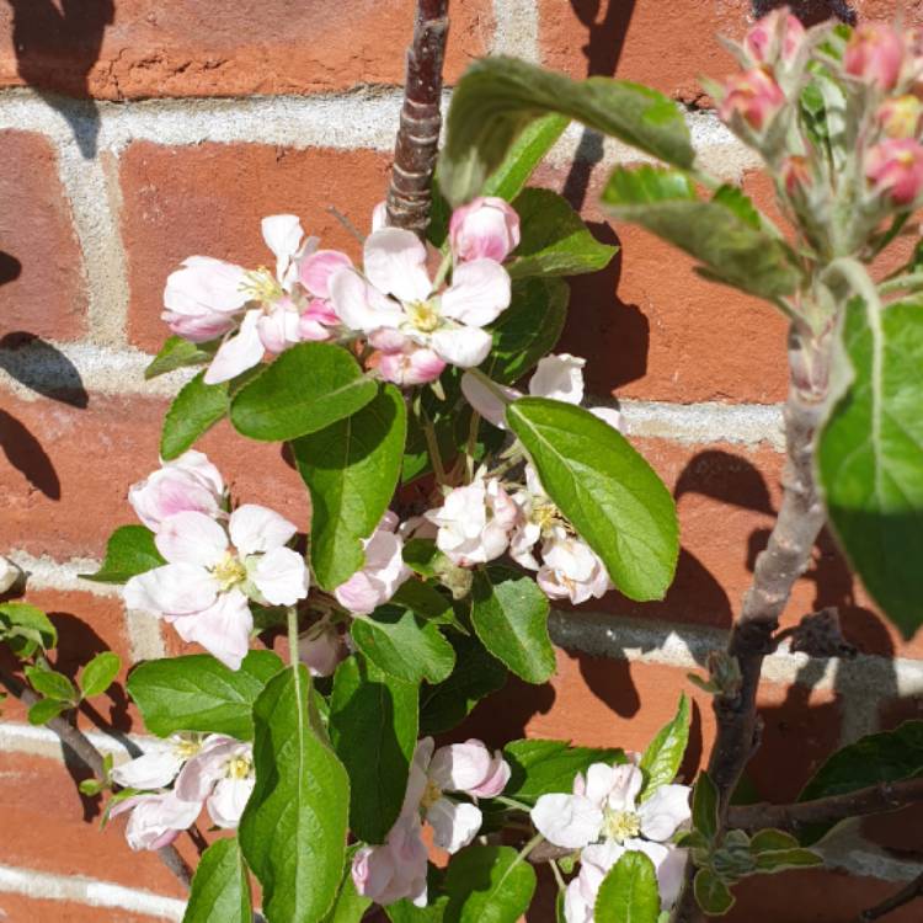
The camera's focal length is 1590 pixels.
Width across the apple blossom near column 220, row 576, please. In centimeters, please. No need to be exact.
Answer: 5 cm
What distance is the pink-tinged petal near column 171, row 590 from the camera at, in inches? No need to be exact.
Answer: 17 in
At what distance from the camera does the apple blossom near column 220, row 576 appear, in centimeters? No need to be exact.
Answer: 43 cm
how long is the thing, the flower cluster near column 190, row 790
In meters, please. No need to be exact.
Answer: 0.05 m
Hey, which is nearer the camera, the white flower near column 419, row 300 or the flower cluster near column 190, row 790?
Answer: the white flower
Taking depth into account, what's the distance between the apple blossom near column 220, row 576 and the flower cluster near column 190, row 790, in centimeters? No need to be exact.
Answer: 8 cm
